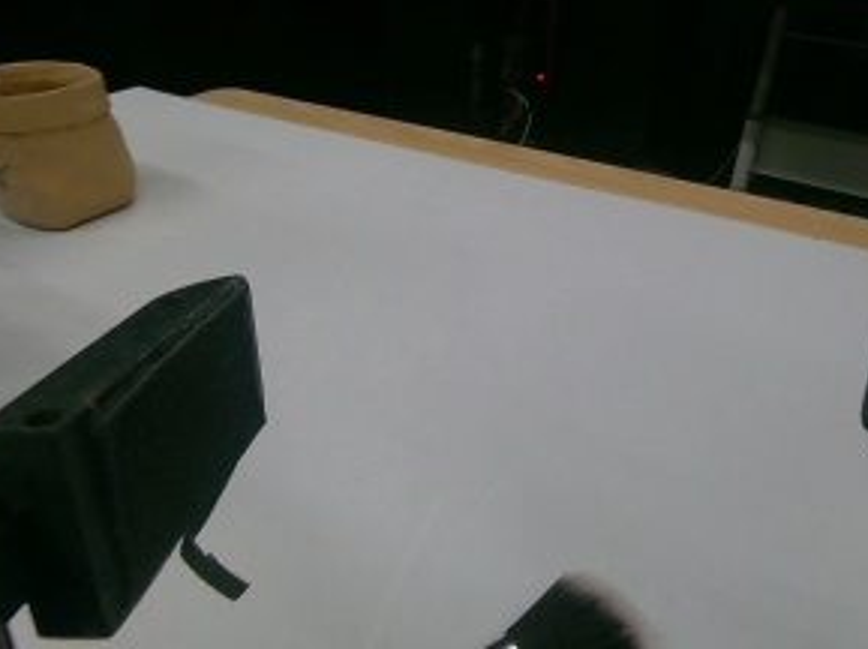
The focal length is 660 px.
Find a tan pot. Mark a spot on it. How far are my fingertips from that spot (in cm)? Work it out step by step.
Where the fingertips would meet: pixel (561, 325), depth: about 11.2 cm
Tan pot: pixel (43, 139), depth: about 34.7 cm
Forward = object depth - fingertip depth = 34.7 - 11.2 = 23.5 cm
Right of the fingertips: about -25.8 cm
Down from the fingertips: about -8.6 cm
Distance = sqrt(forward^2 + right^2 + down^2) = sqrt(23.5^2 + (-25.8)^2 + (-8.6)^2) = 35.9 cm
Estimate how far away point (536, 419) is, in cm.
25.1
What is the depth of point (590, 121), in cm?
182.7
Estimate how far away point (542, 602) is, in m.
0.173
